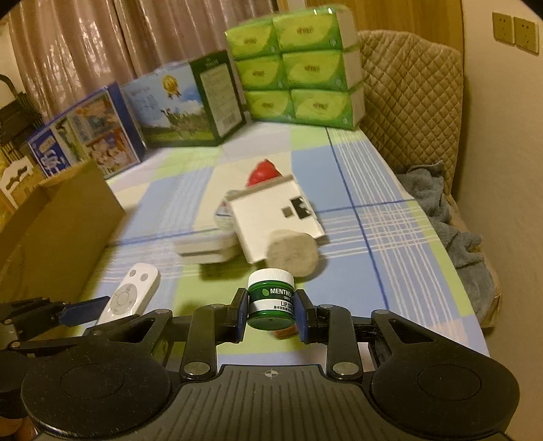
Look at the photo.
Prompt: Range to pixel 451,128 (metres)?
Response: 0.564 m

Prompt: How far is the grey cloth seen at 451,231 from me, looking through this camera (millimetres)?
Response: 512 mm

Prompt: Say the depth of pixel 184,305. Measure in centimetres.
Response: 26.1 cm

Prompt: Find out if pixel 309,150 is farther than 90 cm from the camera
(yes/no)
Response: no

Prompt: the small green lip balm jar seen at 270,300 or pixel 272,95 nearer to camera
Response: the small green lip balm jar seen at 270,300

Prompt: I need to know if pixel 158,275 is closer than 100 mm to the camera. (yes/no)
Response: no

